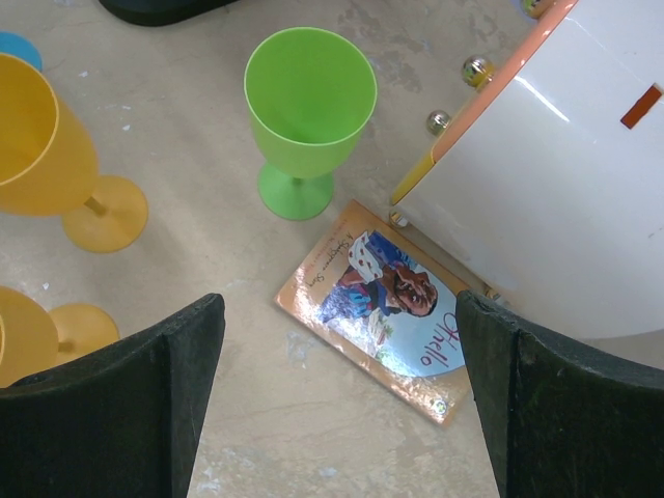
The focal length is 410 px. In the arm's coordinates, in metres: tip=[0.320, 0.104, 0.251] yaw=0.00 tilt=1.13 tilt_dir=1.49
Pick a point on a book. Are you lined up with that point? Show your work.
Book: at (367, 289)
Where the gripper would land if lowered vertically: (297, 329)
Offset right in the image ≈ 0.067 m
Offset up in the image ≈ 0.038 m
Image right, in the arm's axes = (cos(yaw), sin(yaw)) = (cos(0.00), sin(0.00)) = (1.000, 0.000)
Image up, in the arm's axes = (-sin(yaw), cos(yaw)) = (0.000, 1.000)
Move = offset right * image right + offset up * image up = 0.067 * (1.000, 0.000) + 0.038 * (0.000, 1.000) = (0.067, 0.038) m
Goal = tip + move = (0.320, 0.104) + (0.067, 0.038) = (0.387, 0.142) m
Distance to move = sqrt(0.067^2 + 0.038^2) = 0.077 m
Lined up (within 0.02 m)? 0.077 >= 0.02, so no
